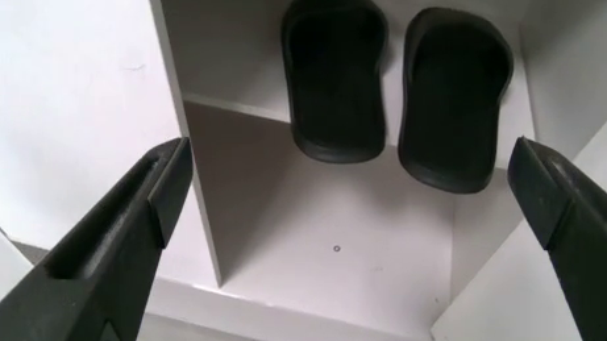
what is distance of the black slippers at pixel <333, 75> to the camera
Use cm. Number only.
29.9
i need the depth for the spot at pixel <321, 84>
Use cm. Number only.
29.6
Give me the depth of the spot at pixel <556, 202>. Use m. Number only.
0.099
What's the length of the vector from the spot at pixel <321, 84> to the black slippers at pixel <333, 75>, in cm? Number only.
1.1
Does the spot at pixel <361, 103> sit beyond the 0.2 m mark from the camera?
yes
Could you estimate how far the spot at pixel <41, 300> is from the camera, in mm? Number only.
71
